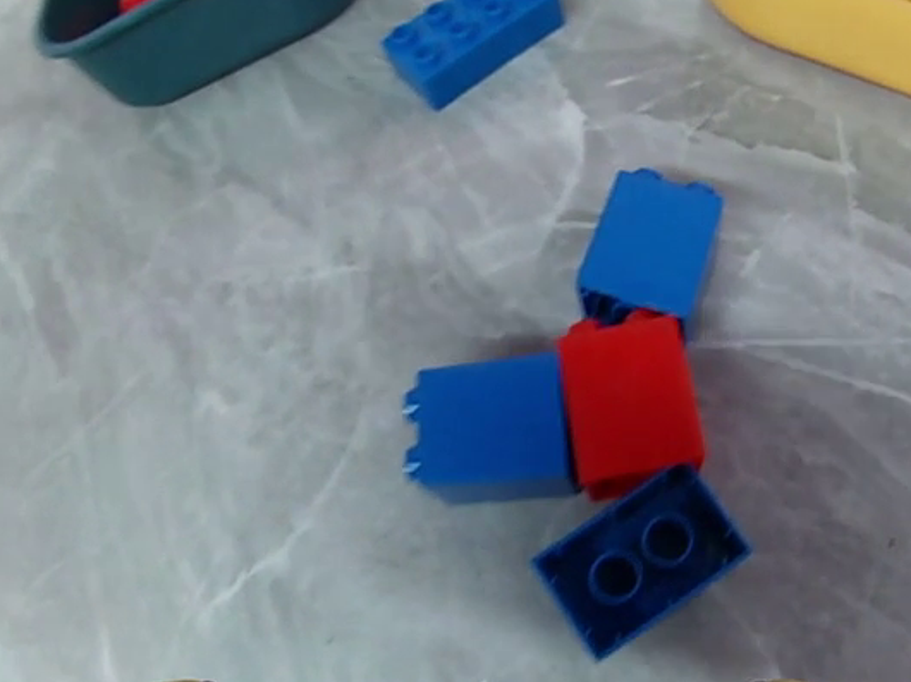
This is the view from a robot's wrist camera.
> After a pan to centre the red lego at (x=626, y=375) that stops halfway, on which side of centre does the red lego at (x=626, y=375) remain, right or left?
right
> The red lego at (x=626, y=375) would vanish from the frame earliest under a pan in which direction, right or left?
left
